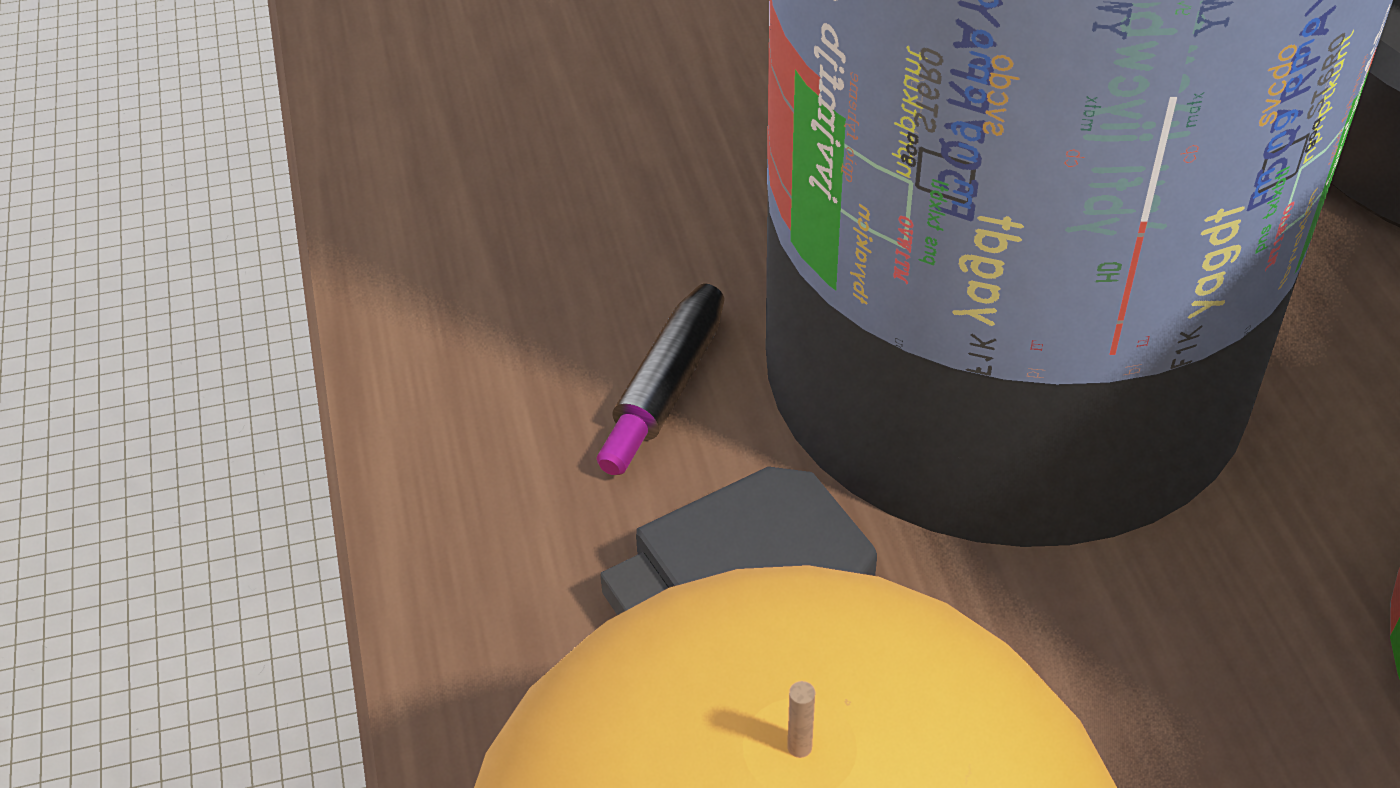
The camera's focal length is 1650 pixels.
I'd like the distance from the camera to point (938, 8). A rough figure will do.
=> 8 inches.
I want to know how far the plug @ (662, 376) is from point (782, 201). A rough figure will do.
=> 2 inches.
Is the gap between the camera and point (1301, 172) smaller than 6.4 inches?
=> No.
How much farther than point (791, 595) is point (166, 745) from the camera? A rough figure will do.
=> 42 inches.
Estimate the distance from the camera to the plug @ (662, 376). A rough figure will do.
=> 11 inches.
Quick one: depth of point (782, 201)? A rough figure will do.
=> 10 inches.
